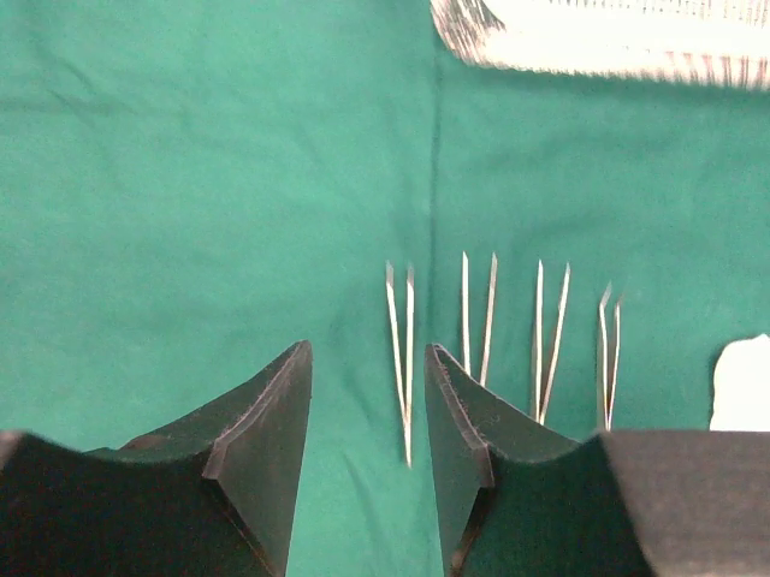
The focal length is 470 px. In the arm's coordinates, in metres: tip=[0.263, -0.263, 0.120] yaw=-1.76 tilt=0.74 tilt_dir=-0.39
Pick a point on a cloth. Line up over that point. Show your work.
Cloth: pixel (220, 167)
Going straight down, the gripper lands at: (339, 299)
Gap right in the image ≈ -0.058 m
Gap up in the image ≈ 0.068 m
Image right, in the arm's axes = (cos(yaw), sin(yaw)) = (cos(-1.76), sin(-1.76)) = (-0.188, -0.982)
Image up, in the arm's axes = (-sin(yaw), cos(yaw)) = (0.982, -0.188)
Move = gap right * image right + gap up * image up = -0.058 * (-0.188, -0.982) + 0.068 * (0.982, -0.188) = (0.078, 0.044) m
Goal = tip + move = (0.263, -0.263) + (0.078, 0.044) = (0.341, -0.219) m
Length of the move = sqrt(0.078^2 + 0.044^2) = 0.090 m
Lined up before moving (within 0.02 m)? 0.090 >= 0.02, so no
